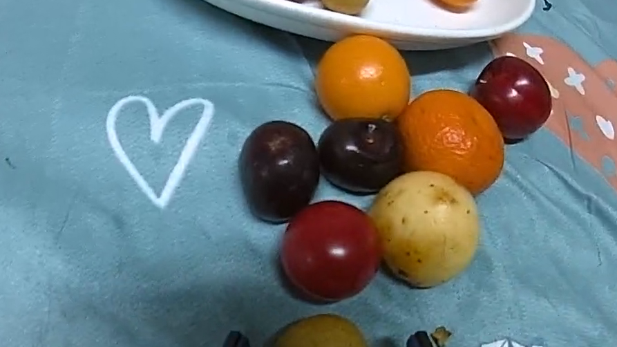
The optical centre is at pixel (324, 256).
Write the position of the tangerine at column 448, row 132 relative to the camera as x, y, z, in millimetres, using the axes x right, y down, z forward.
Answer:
(43, -36, 144)
